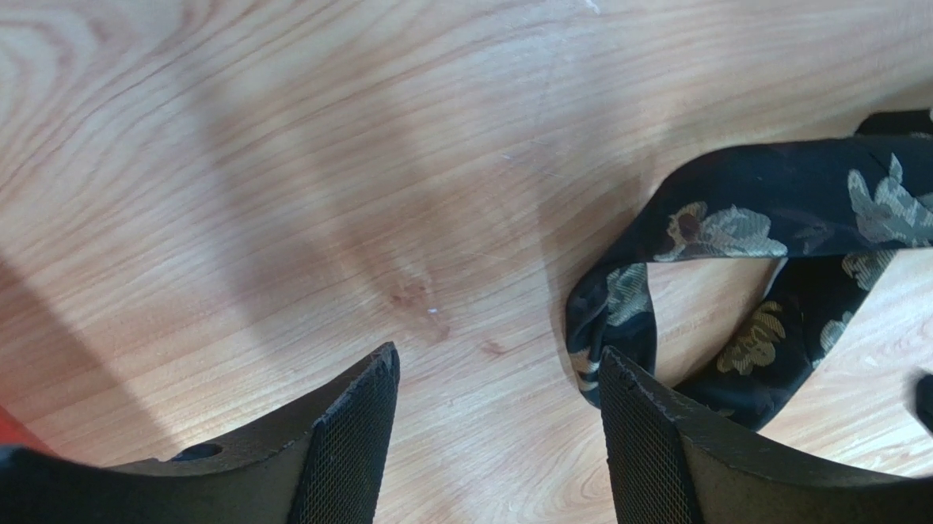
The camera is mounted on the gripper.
left or right from the fingertips to the patterned fabric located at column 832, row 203: right
jaw tips to the patterned fabric forward along the approach axis: 1.8 centimetres
